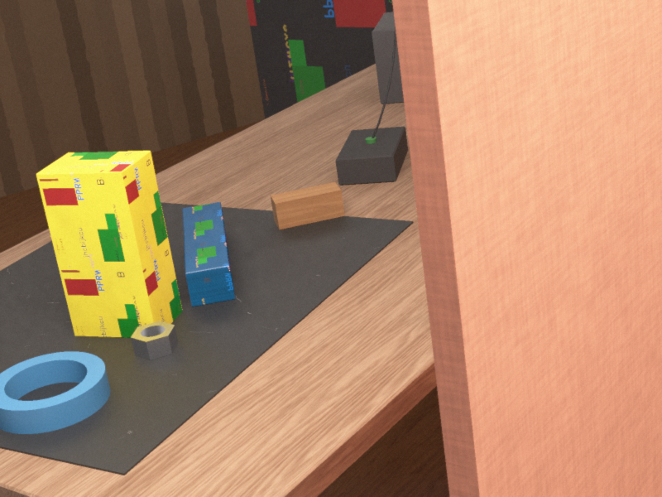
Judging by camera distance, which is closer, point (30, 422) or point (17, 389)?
point (30, 422)

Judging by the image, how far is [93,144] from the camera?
451.9 centimetres

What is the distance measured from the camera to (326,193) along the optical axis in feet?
4.736

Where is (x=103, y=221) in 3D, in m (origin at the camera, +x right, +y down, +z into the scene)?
(-0.221, -0.026, 1.176)

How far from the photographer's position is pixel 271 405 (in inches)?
41.78

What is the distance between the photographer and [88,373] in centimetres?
111.0

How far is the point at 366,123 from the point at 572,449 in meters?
1.080

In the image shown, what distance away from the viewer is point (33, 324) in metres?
1.288

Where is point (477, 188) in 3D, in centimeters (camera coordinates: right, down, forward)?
(7.7, -3.2, 63.6)

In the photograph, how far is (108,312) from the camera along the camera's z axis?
1219mm

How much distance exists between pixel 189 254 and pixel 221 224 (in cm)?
8.6

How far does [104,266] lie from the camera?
1197mm

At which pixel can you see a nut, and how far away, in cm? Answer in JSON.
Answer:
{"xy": [154, 340], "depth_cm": 116.6}

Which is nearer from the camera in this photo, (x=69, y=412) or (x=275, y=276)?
(x=69, y=412)

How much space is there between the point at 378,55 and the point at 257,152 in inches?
10.41

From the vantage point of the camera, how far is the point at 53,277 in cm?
140.5

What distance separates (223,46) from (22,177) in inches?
36.22
